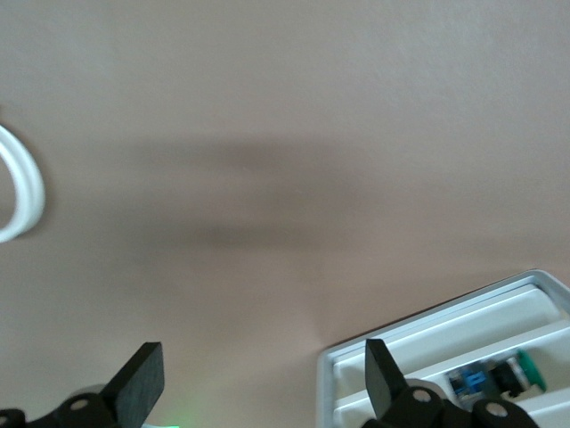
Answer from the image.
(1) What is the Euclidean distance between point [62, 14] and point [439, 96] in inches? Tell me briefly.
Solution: Roughly 15.3 in.
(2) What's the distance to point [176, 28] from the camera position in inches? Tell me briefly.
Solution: Estimated at 13.5 in.
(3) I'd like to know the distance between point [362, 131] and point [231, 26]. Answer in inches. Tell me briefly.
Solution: About 6.5 in.
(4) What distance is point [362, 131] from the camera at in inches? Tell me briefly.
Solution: Estimated at 14.0 in.
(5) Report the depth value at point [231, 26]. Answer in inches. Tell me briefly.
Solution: Close to 13.2 in.
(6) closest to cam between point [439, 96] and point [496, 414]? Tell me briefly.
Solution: point [496, 414]
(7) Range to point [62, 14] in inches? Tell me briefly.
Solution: Close to 13.7 in.
